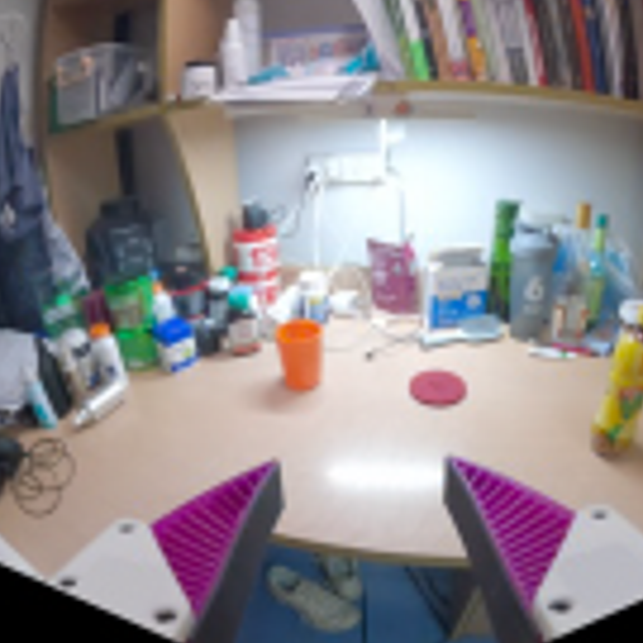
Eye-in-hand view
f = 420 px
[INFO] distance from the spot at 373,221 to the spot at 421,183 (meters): 0.16
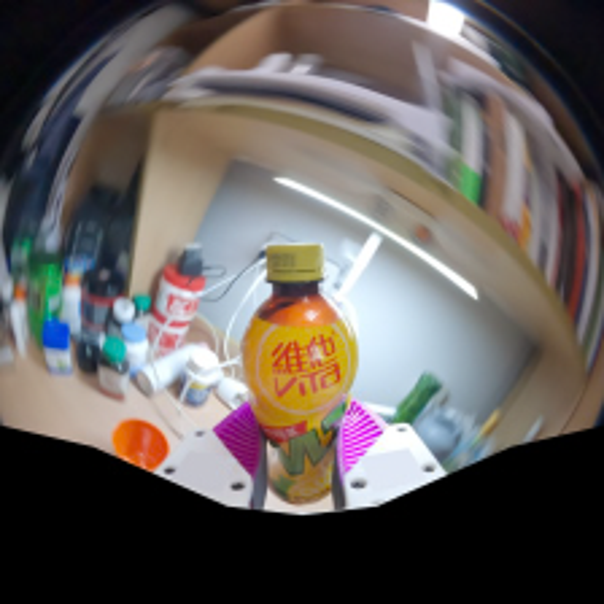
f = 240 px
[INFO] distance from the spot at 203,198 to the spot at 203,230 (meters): 0.19
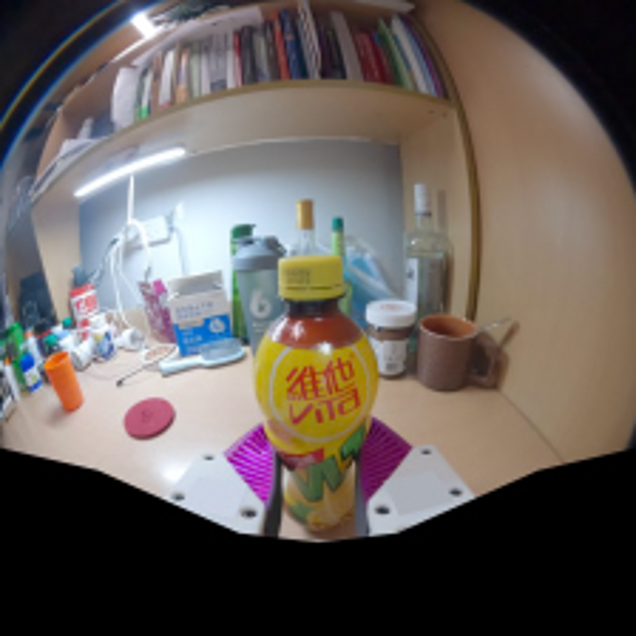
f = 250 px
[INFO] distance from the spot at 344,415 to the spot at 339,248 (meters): 0.39
